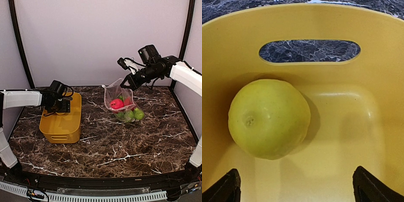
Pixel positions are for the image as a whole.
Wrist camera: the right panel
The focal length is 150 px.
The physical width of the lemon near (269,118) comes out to 6.7 cm.
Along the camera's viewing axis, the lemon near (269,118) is 10.4 cm out.
